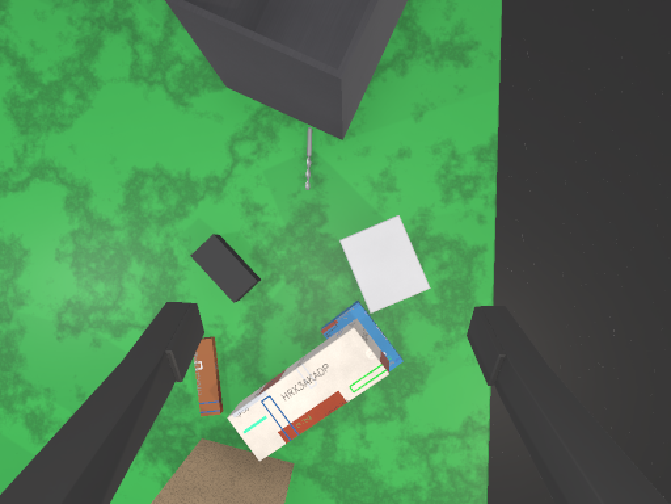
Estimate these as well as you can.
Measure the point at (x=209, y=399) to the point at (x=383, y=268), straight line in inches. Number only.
8.2
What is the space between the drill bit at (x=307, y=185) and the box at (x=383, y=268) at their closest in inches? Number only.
2.3
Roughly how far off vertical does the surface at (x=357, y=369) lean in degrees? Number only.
81
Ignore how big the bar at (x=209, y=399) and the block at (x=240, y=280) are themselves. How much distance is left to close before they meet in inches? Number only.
1.6
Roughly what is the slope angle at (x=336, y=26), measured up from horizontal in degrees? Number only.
0
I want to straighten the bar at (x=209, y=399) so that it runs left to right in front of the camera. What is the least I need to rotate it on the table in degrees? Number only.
83
